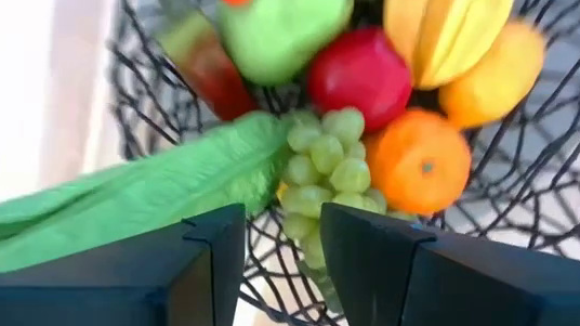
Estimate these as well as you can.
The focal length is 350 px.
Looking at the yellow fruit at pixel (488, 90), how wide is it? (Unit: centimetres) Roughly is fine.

Looks like 4 centimetres.

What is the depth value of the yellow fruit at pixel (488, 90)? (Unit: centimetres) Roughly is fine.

22 centimetres or so.

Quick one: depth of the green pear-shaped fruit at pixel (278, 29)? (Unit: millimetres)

Estimated at 208 millimetres.

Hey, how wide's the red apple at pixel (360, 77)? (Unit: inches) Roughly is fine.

It's about 2 inches across.

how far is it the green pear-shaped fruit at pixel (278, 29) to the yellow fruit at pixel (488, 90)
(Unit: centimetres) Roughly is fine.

14 centimetres or so.

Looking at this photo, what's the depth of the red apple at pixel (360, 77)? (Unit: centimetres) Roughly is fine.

The camera is 22 centimetres from the red apple at pixel (360, 77).

